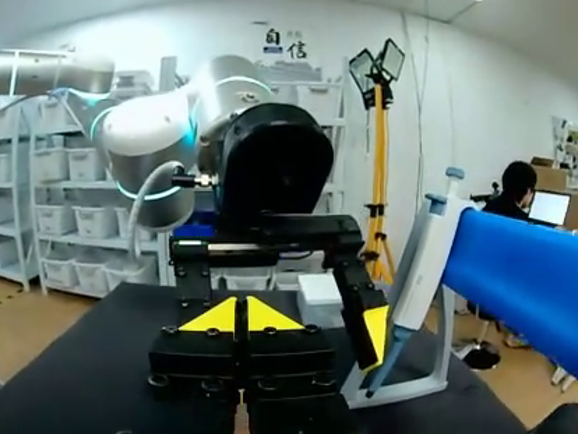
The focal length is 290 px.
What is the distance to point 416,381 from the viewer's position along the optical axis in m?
0.345

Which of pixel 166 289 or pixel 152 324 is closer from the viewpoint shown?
pixel 152 324

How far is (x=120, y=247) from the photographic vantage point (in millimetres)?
1808

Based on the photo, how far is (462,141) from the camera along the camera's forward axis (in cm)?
247.3

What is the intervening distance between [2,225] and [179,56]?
2.310 m

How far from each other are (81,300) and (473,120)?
154.49 inches

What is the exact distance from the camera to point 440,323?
322 millimetres

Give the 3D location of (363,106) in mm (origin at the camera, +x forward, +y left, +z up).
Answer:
(2284, -645, 896)

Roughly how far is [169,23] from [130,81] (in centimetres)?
85.1

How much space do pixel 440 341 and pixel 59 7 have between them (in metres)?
3.342

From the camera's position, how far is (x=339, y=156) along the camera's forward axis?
7.212 ft

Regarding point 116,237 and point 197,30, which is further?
point 197,30

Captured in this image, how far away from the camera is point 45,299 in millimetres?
1702

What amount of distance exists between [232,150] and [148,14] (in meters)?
2.837

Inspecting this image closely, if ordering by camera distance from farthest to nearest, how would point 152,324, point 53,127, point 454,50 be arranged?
point 454,50, point 53,127, point 152,324

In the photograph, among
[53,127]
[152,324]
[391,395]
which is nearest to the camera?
[391,395]

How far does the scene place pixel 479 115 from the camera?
2.457 m

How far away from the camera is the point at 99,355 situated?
0.367m

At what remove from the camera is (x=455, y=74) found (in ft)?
7.788

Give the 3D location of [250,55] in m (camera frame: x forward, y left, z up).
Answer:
(2.160, 0.283, 1.334)

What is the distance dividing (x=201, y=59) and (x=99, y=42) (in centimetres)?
108.5

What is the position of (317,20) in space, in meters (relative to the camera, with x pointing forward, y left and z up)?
(2.166, -0.315, 1.702)

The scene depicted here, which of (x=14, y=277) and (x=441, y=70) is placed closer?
(x=14, y=277)
